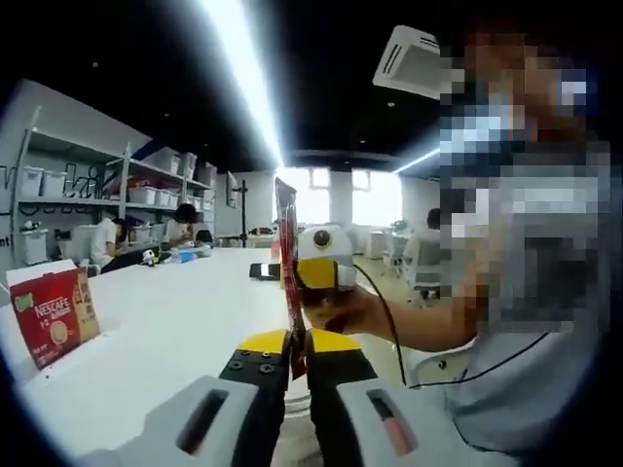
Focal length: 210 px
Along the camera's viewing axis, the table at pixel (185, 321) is 0.44 meters out.
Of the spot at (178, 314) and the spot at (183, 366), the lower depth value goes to the spot at (183, 366).
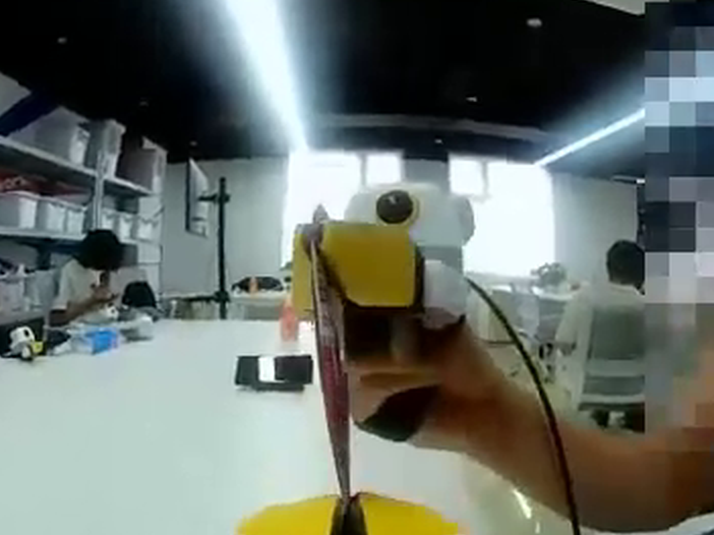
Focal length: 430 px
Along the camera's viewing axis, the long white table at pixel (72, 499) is 0.36 meters out.
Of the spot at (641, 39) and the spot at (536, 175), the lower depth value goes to the spot at (641, 39).
